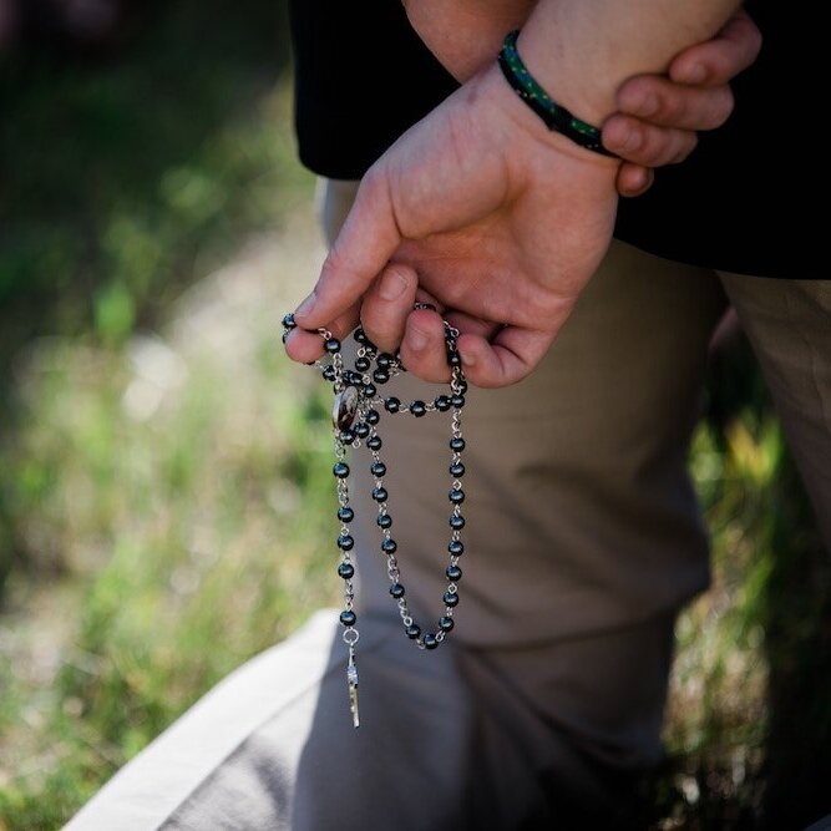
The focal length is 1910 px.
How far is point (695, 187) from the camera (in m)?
0.856
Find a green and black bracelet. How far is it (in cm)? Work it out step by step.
Pixel: (546, 101)
Endpoints: (500, 51), (614, 157)
Apparent span = √((614 - 500)² + (157 - 51)²) = 156 px
Actual span ≈ 6.7 cm
Depth = focal length · actual span / apparent span = 1910 · 6.7 / 156 = 82.0 cm
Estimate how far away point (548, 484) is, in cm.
103.1
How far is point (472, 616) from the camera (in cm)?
104.2
